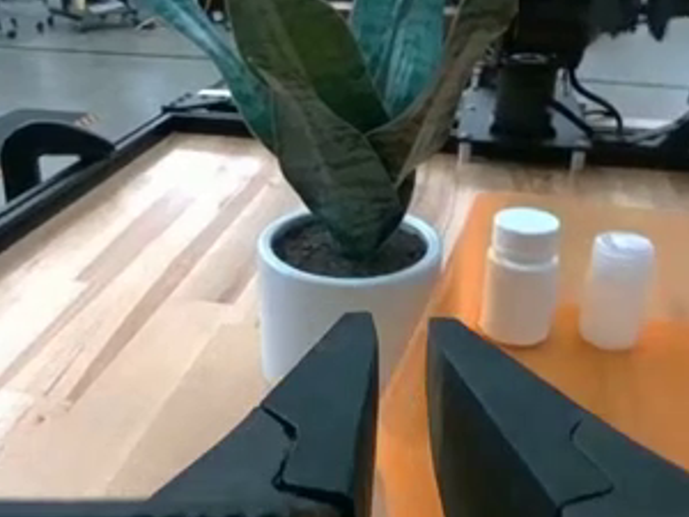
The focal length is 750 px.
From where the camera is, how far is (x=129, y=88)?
3.462 meters

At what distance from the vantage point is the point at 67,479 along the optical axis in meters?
0.322

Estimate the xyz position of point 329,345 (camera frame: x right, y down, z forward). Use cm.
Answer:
(-0.2, 1.1, 9.5)

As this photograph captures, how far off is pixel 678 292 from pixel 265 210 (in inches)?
11.87

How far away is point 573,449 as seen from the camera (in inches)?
2.68

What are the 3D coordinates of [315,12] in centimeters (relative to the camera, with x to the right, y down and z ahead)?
(-1.1, -9.6, 28.7)

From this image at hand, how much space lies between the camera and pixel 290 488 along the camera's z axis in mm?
62

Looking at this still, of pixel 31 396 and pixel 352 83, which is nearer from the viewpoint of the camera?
pixel 352 83

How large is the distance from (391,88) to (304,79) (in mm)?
59

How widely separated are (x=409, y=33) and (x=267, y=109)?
81 mm

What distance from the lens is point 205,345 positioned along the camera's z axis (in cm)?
41.4

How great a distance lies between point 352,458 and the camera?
0.068 metres

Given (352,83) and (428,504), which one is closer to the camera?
(428,504)

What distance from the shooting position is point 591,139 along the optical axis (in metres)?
0.697

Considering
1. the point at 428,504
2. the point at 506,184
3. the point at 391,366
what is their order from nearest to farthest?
the point at 428,504 → the point at 391,366 → the point at 506,184

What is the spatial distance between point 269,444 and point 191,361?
0.342m

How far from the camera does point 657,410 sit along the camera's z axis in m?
0.373

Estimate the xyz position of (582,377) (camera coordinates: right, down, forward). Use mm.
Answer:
(125, 63, 396)

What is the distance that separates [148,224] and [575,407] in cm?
51.1

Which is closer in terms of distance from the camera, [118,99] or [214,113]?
[214,113]

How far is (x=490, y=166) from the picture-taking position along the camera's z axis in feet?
2.227

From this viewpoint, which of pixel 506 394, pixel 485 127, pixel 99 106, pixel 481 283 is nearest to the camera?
pixel 506 394
